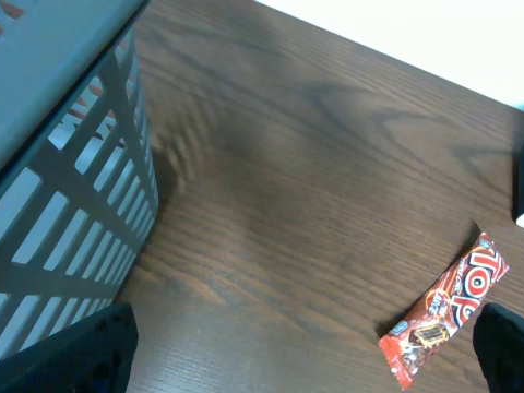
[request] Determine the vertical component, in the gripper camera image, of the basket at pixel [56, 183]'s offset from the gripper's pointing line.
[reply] up 1.7 cm
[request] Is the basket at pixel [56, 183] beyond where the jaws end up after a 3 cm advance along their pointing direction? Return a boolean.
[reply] true
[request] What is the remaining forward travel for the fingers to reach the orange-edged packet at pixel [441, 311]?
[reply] ~18.8 cm
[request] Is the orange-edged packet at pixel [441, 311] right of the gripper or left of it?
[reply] right
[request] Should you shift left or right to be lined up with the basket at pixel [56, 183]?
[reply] left
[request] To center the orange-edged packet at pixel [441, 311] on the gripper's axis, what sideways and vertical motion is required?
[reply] right 13.3 cm and down 17.8 cm
